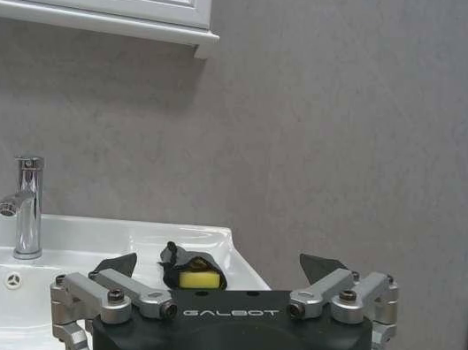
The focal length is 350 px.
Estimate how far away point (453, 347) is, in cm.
89.1
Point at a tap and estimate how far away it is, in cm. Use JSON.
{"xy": [27, 249], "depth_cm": 64.2}
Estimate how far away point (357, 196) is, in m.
0.82
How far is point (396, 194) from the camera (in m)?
0.83
